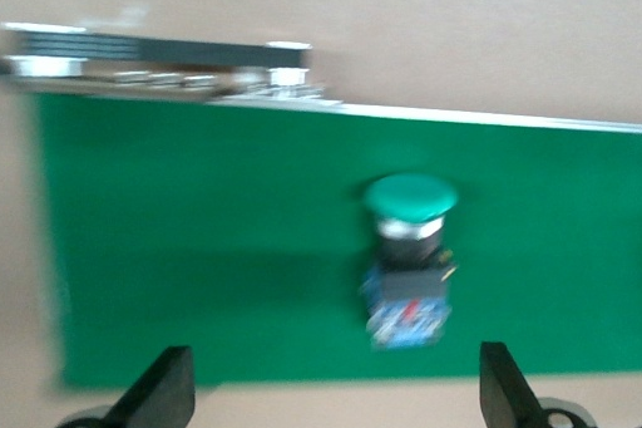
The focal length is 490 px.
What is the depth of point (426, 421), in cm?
37.3
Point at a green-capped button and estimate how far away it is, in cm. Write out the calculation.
Pixel: (409, 197)
Opposite edges: (365, 198), (457, 198)
Size in pixels = 457 - 365 = 92 px
Real size: about 4.4 cm
Distance = focal length * real size / size in pixels = 490 * 4.4 / 92 = 23.4 cm
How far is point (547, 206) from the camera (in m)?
0.252
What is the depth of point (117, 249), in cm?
22.6
